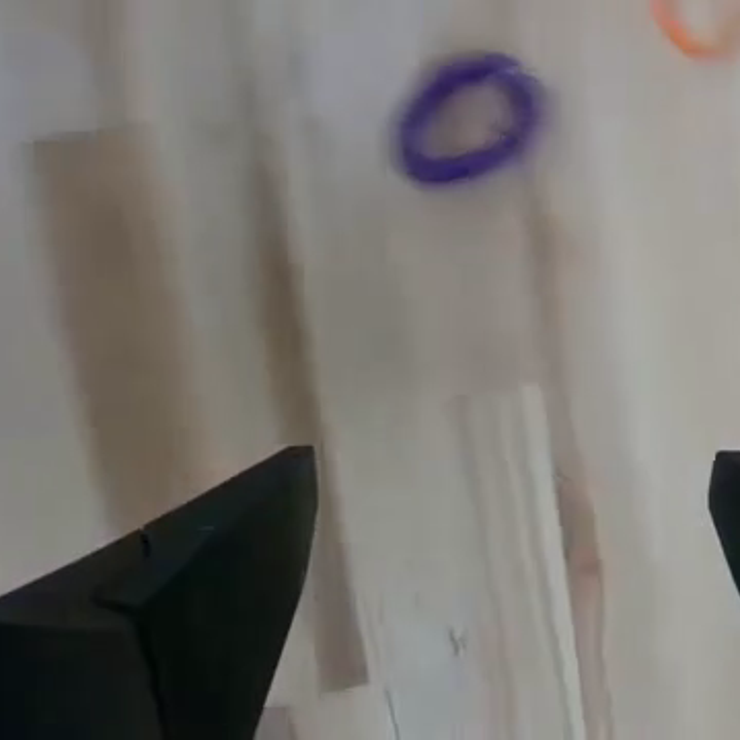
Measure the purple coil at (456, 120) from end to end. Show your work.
True size ≈ 5.6 cm
Edge pixels: (398, 132), (540, 103)
Size in the image = √((540 - 398)² + (132 - 103)²) = 145 px
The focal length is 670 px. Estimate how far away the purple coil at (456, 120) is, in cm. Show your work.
Distance from the camera = focal length × true size / size in the image = 670 × 5.6 / 145 = 25.9 cm
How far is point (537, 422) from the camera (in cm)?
27.1
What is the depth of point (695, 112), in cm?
26.5
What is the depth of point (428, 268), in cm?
25.8
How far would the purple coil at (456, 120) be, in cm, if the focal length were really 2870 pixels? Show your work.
Distance from the camera = focal length × true size / size in the image = 2870 × 5.6 / 145 = 110.8 cm
